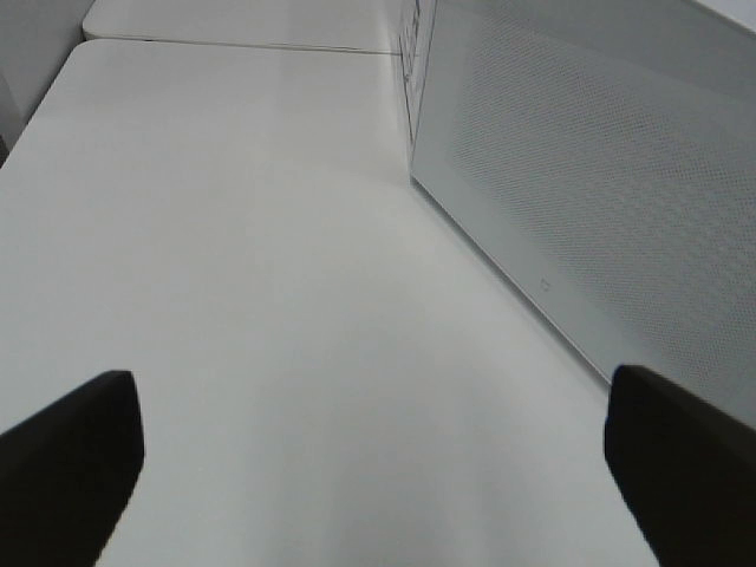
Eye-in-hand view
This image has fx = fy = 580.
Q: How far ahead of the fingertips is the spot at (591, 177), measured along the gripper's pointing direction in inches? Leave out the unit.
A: 8.5
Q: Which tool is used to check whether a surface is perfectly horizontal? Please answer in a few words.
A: A spirit level
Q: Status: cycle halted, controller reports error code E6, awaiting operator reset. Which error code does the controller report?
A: The controller reports error code E6.
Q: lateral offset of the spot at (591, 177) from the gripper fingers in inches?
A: 4.8 right
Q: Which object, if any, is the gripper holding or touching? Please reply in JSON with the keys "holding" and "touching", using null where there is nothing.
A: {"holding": null, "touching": null}
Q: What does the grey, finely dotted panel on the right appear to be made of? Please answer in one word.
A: Metal
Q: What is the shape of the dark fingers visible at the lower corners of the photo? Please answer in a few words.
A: Tapered, with blunt, rounded tips
